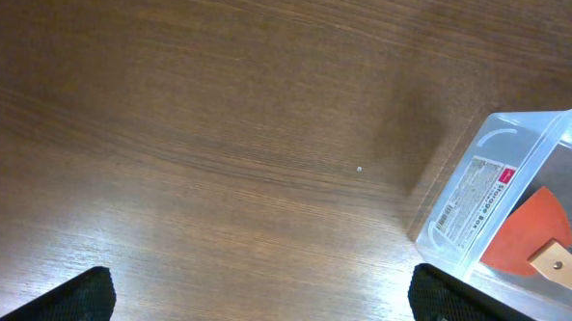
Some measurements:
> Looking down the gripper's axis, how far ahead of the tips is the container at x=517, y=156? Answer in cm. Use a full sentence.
Along the tool axis, the container sits beyond the tool tip by 15.7 centimeters.
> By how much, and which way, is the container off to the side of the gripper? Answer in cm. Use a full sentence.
Compared with the fingertips, the container sits off to the side by 20.2 centimeters right.
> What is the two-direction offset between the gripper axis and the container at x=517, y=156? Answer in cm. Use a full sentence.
In the end effector's frame, pointing the fingers straight at the container at x=517, y=156 calls for a shift of 20.2 centimeters right and 2.6 centimeters down.
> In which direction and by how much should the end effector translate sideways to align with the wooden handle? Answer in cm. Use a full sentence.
The horizontal offset in the image from the tool tip to the wooden handle is 30.1 centimeters right.
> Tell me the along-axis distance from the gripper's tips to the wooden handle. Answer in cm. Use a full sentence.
Along the tool axis, the wooden handle sits beyond the tool tip by 18.1 centimeters.
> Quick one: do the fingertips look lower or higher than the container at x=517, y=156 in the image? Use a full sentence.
The fingertips are lower in the image.
